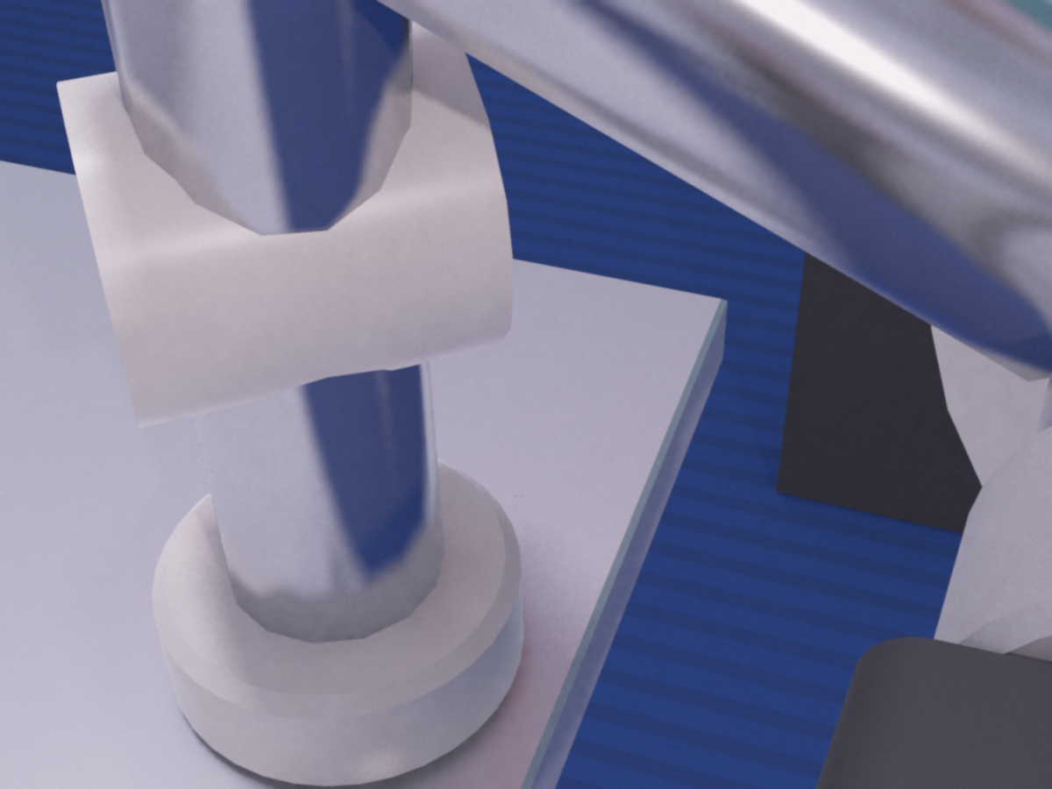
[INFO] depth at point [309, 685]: 37.1 centimeters.
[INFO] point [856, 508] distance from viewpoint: 146.0 centimeters.
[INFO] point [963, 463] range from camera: 138.2 centimeters.
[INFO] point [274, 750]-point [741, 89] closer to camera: Point [741, 89].
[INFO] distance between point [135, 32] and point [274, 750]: 18.8 centimeters.
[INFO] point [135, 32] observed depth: 26.6 centimeters.
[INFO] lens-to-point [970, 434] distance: 29.6 centimeters.
